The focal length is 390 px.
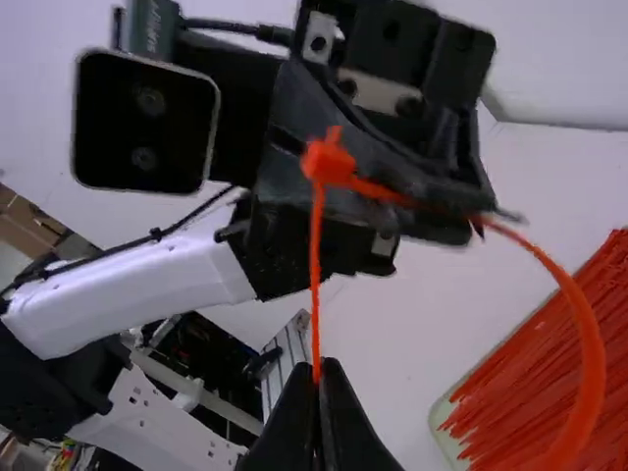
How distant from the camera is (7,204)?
2.39 meters

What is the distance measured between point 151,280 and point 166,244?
0.084 ft

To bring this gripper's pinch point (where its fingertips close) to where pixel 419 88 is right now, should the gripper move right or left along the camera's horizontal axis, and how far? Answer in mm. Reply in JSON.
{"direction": "right", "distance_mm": 35}

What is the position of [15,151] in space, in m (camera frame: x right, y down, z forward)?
(-0.556, -0.164, 0.705)

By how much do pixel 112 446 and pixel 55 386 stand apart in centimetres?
9.9

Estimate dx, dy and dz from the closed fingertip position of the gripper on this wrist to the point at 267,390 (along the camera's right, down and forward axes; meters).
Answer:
(-0.101, 0.278, 0.706)

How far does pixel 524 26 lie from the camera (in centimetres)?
60.3

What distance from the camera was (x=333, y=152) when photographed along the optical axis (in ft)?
0.23

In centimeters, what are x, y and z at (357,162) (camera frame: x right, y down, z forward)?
(0.9, -1.6, 7.9)

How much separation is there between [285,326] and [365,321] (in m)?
0.24

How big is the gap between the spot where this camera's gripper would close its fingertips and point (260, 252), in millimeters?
60

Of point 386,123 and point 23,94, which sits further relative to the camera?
point 23,94

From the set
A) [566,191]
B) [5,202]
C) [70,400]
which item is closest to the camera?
[70,400]

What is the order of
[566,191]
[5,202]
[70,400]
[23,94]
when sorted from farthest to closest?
[5,202], [23,94], [566,191], [70,400]

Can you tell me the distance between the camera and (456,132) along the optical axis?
0.11 meters

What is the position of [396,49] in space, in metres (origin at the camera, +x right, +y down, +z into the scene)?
(0.027, -0.064, 0.128)

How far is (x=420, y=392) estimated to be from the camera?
1.835 ft

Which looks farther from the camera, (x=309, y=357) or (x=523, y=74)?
(x=309, y=357)

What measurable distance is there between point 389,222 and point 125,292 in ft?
0.80

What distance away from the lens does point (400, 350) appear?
641mm

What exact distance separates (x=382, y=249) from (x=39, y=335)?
10.24 inches

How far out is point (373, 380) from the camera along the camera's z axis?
2.119 feet

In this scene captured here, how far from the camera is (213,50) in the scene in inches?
5.16

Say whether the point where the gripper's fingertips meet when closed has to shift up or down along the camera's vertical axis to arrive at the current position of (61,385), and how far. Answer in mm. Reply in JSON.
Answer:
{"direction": "down", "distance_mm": 76}

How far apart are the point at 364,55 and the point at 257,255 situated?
79mm

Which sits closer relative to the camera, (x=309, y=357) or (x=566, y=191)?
(x=566, y=191)

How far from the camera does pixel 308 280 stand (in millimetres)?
246
